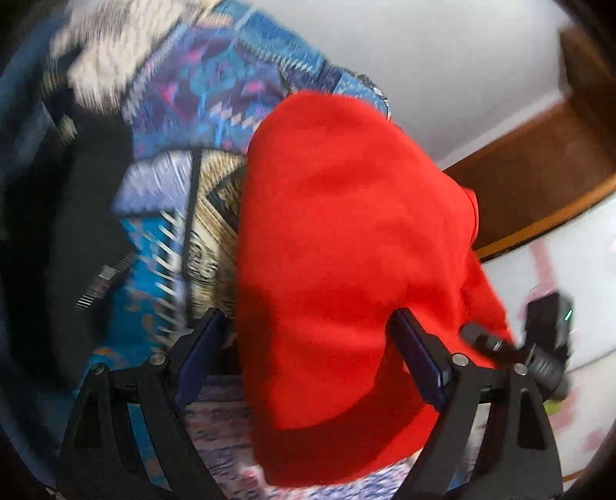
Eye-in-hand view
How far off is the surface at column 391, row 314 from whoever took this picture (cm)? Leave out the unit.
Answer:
11
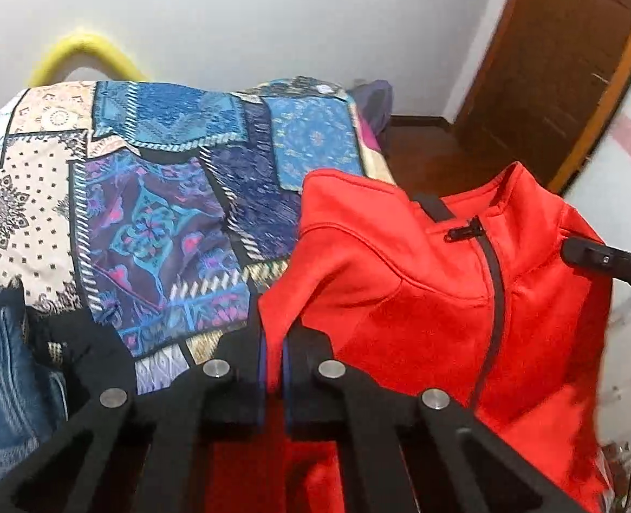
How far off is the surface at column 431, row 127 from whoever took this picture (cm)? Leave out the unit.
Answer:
197
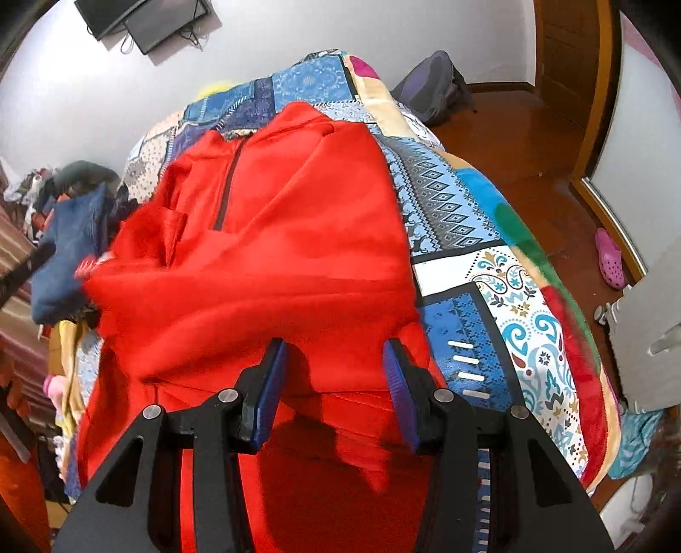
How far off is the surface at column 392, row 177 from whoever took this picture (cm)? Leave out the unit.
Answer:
22
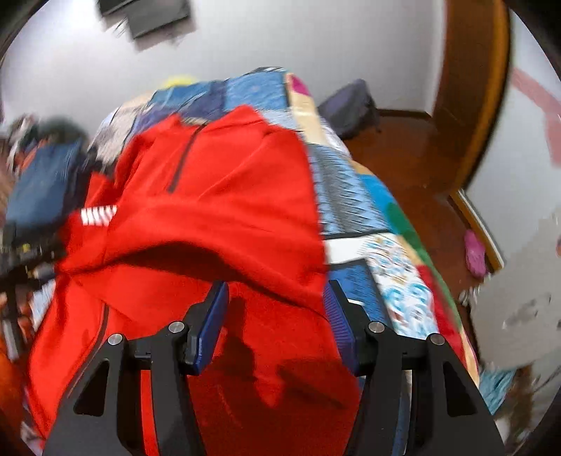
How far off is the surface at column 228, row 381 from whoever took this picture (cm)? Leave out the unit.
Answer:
10
